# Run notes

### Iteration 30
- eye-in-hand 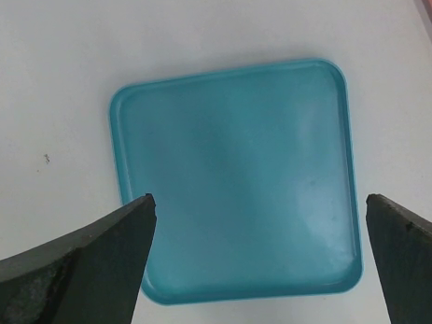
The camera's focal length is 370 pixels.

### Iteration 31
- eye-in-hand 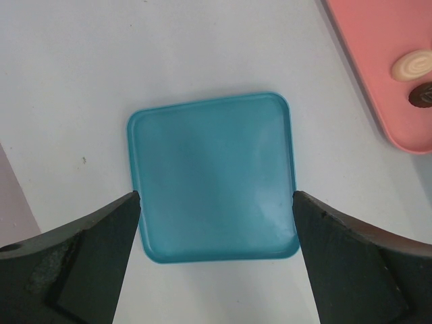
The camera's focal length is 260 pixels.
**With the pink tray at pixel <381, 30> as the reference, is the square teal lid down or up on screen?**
down

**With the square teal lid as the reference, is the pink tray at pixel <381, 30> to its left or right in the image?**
right

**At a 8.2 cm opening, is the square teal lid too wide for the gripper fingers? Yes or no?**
yes

